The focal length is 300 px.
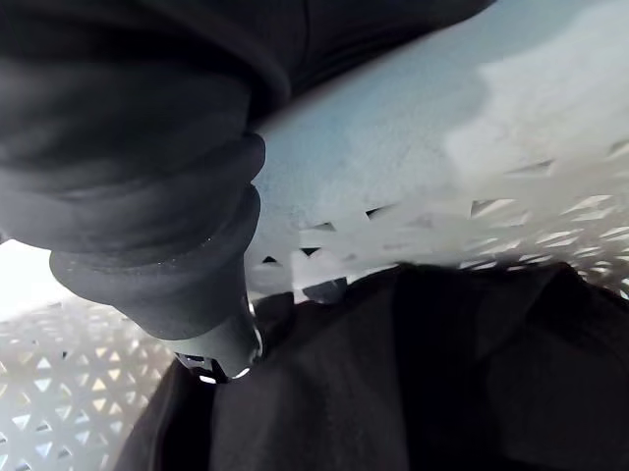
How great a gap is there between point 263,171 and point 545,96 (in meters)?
0.063

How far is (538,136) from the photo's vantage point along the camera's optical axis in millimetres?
72

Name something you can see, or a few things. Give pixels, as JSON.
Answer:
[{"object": "black garment", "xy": [393, 392]}]

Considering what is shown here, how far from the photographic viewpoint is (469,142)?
2.76 inches

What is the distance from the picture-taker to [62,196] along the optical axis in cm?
4.3

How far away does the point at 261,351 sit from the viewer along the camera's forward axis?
0.107 m

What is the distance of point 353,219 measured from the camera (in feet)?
0.276

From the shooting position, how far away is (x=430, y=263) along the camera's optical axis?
0.123 meters

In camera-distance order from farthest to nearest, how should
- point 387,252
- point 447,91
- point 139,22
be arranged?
point 387,252 > point 447,91 > point 139,22

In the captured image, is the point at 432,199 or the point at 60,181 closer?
the point at 60,181

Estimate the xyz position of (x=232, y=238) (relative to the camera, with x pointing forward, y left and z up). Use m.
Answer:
(0.063, 0.015, 0.002)

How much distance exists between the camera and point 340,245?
9.8 centimetres

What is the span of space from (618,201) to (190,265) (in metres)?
0.136

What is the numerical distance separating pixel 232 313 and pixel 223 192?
0.123ft

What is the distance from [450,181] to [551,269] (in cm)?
10.8

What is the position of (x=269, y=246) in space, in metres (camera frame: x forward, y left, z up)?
(0.094, 0.011, 0.000)

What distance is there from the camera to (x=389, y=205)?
0.081 metres
